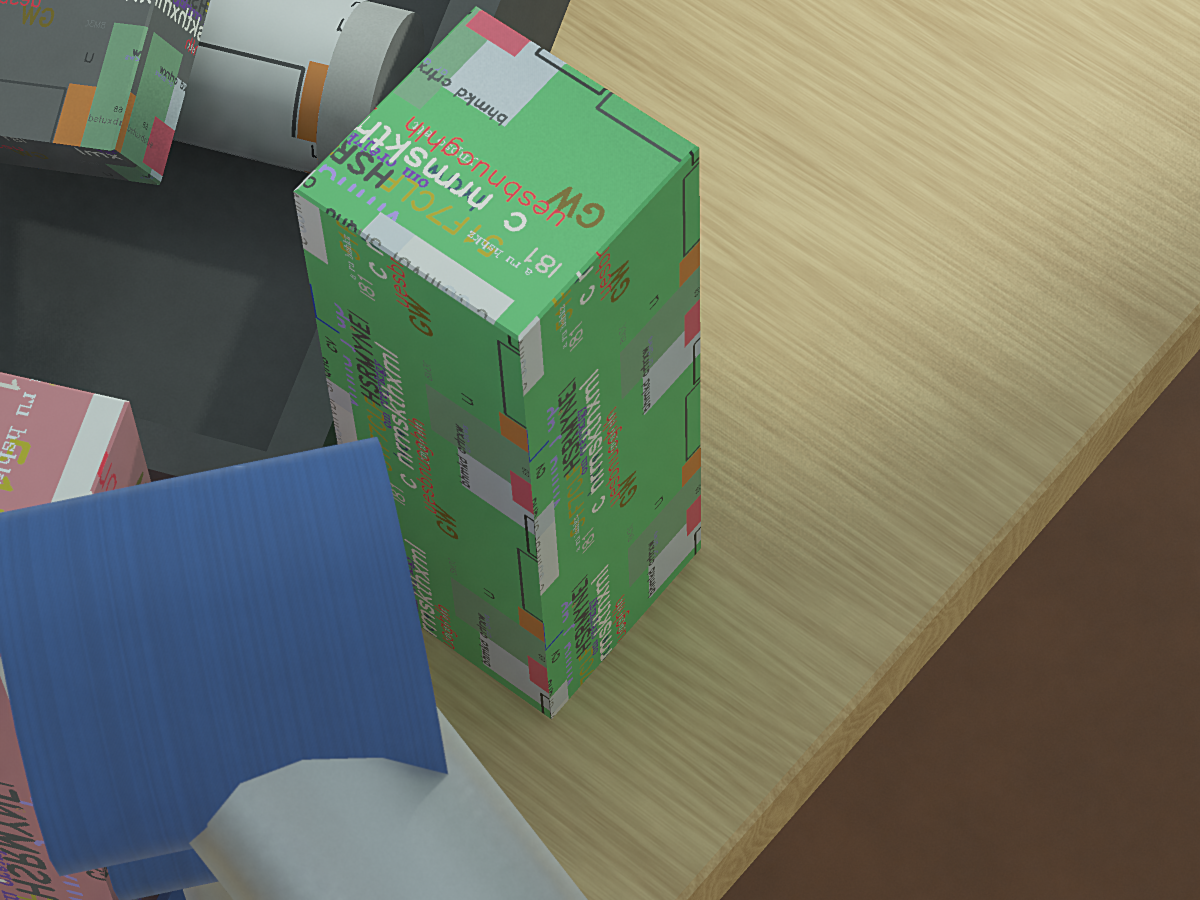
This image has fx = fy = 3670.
In this photo, of the box at x=518, y=347 and the surface at x=492, y=726, the one closer to the camera is the box at x=518, y=347.
distance from the box at x=518, y=347 to the surface at x=416, y=223 is roughly 0.040 meters
The depth of the surface at x=262, y=347 is 1.077 meters.
The surface at x=718, y=308 sits 1.084 meters from the camera.
